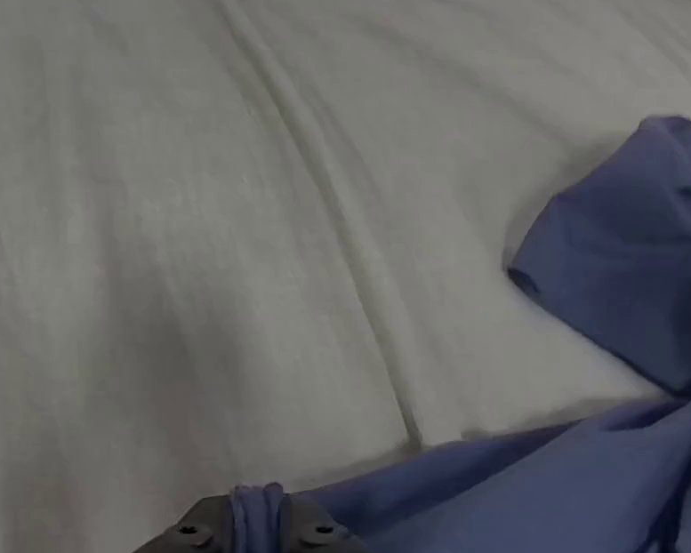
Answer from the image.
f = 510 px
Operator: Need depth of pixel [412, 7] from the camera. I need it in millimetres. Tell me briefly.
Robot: Estimated at 364 millimeters.
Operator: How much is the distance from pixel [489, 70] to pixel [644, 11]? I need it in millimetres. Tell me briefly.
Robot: 454 millimeters
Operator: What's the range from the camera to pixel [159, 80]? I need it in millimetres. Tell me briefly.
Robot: Maybe 240 millimeters.
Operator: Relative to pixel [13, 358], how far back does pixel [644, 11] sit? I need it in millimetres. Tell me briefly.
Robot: Pixel [644, 11] sits 422 millimeters further back.
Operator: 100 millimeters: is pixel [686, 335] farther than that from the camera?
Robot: Yes.
